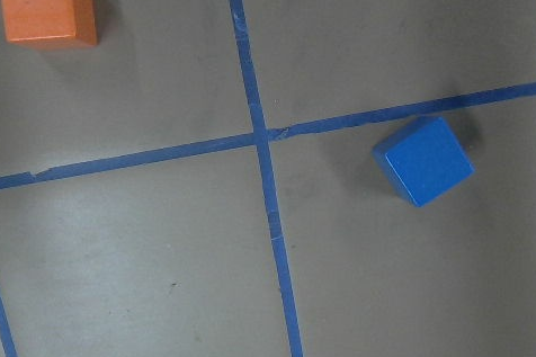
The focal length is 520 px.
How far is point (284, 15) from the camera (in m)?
0.405
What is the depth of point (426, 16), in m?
0.405
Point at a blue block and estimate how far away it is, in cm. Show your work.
Location: (423, 160)
Edges: (403, 129), (444, 192)
Apparent size = sqrt((444 - 403)^2 + (192 - 129)^2) = 75 px
Physical size: about 5.6 cm
Distance = focal length * physical size / apparent size = 520 * 5.6 / 75 = 38.8 cm
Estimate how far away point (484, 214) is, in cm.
43.4
